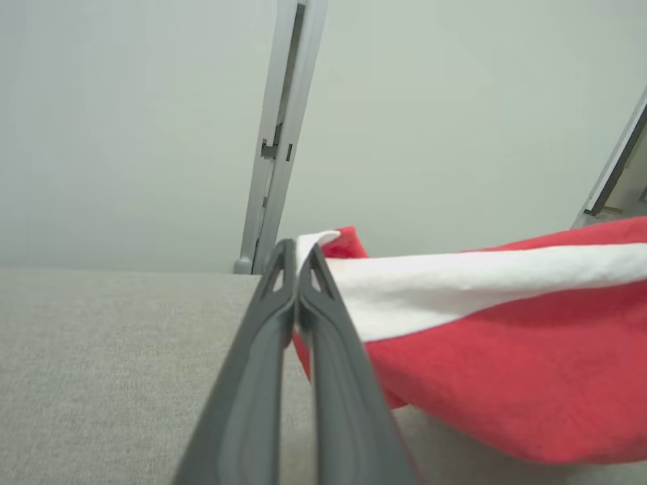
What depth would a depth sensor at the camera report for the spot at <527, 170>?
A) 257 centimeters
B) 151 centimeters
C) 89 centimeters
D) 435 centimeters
C)

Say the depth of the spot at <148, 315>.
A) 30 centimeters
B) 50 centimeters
A)

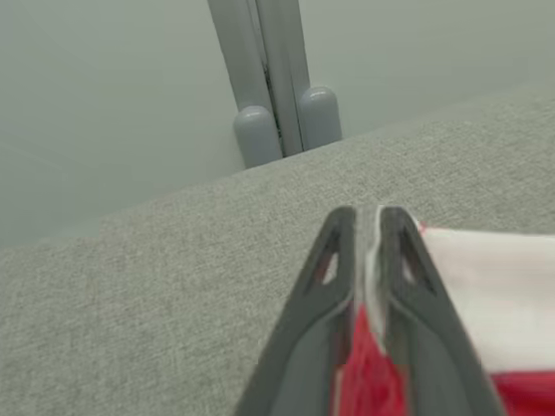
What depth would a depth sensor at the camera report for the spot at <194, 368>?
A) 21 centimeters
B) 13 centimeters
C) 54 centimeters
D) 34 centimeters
B)

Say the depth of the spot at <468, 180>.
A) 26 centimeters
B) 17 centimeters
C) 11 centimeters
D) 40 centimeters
B)

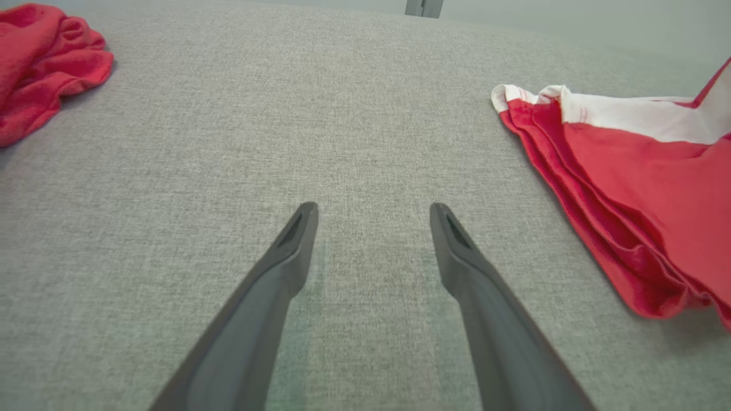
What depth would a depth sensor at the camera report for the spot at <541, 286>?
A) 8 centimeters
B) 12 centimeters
B)

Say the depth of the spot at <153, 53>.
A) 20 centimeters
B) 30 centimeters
A)

